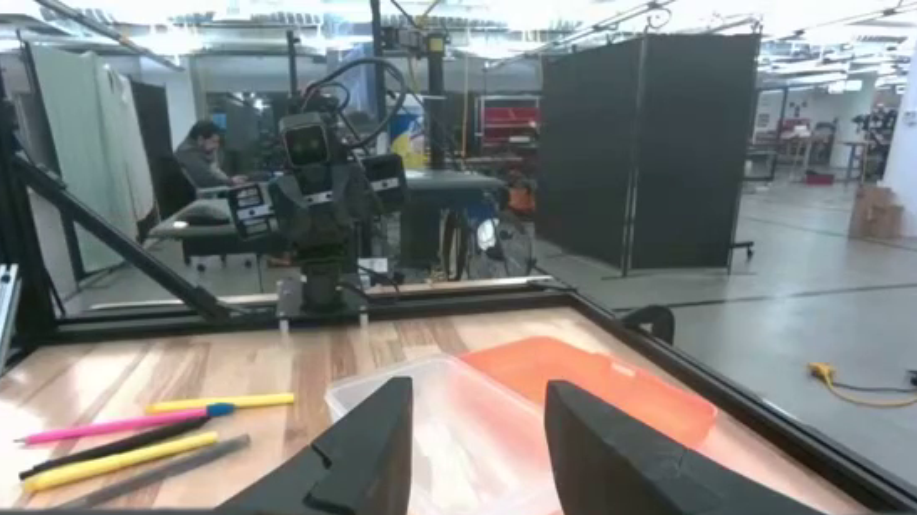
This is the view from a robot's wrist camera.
Turn this photo upside down. Is the gripper then to the right or left of the grey pen at (180, 467)?
Left
If you ran np.fliplr on the photo, which side would the yellow highlighter at (89, 468) appear on, right or left?
Right
From the camera's view, which way, right or left, would the grey pen at (180, 467) need to slide to meet the gripper?
Right
